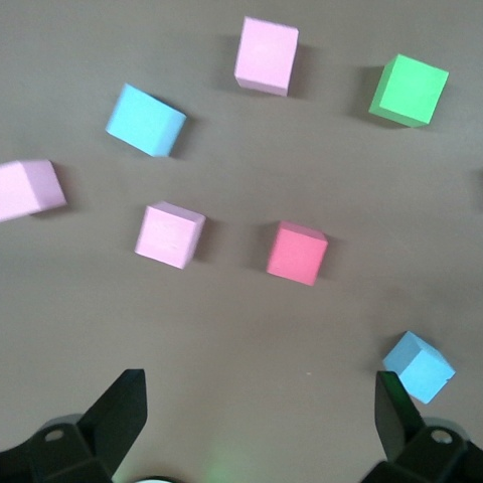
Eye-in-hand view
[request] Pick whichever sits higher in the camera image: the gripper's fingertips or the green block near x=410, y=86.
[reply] The green block near x=410, y=86
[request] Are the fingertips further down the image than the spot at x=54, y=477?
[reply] No
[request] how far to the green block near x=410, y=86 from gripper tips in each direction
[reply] 6.0 in right, 8.6 in up, 11.7 in forward
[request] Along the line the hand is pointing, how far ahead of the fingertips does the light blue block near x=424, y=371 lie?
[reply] Approx. 13.7 in
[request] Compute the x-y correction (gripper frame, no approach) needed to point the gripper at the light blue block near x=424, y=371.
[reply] 7.7 in right, 5.4 in down
